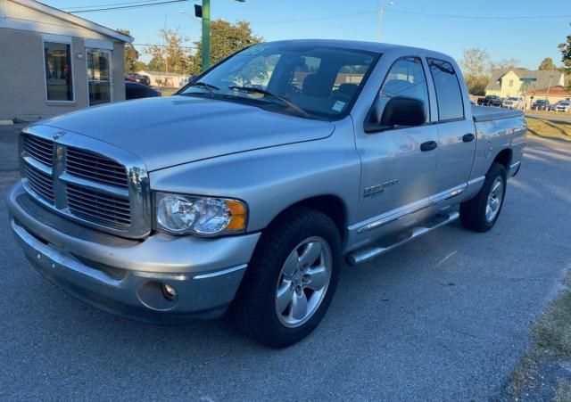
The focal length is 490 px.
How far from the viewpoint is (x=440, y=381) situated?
288 cm

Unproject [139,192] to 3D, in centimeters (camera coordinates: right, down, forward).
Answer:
(-72, -4, 241)

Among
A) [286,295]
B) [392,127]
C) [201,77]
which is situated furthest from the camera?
[201,77]

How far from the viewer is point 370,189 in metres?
3.48

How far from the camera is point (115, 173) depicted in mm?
2496

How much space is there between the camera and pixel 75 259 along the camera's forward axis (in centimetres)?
265

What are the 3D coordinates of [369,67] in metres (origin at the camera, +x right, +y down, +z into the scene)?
(0.64, -1.02, 3.74)

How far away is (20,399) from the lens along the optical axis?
2.47m

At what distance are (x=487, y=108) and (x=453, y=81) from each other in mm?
1154

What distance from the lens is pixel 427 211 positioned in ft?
14.5

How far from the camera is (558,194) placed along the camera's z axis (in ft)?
27.6

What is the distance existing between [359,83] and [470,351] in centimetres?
202

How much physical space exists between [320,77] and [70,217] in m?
2.08

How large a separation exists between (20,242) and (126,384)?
1169 mm

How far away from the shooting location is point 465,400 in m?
2.71

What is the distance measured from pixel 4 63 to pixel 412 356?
15.0m

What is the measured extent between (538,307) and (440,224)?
112cm

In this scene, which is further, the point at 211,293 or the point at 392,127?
the point at 392,127

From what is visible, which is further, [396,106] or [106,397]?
[396,106]

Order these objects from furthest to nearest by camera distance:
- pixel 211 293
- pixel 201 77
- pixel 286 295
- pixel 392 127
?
pixel 201 77
pixel 392 127
pixel 286 295
pixel 211 293

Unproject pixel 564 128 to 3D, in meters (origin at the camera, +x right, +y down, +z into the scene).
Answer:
(14.23, -3.69, 24.95)

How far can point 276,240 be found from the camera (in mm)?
2771
